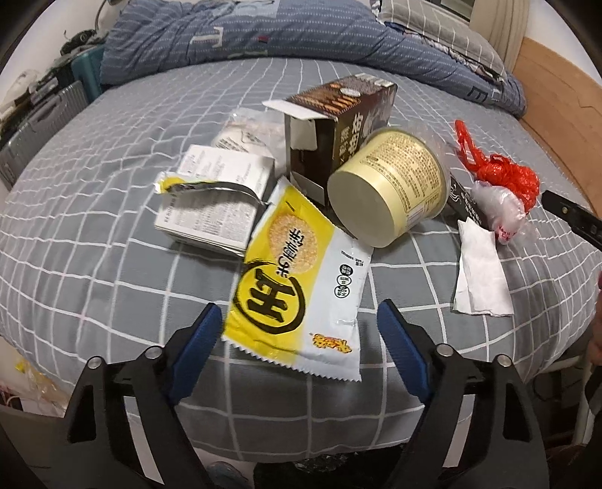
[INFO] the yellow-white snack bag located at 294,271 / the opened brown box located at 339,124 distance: 10.0 cm
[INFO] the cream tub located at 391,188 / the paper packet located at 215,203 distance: 11.2 cm
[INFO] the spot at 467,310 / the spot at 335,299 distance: 11.0 cm
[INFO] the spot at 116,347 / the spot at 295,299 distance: 13.6 cm
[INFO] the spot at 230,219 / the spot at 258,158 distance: 5.0 cm
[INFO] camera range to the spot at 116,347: 11.6 cm
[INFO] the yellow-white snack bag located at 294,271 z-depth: 13.7 cm
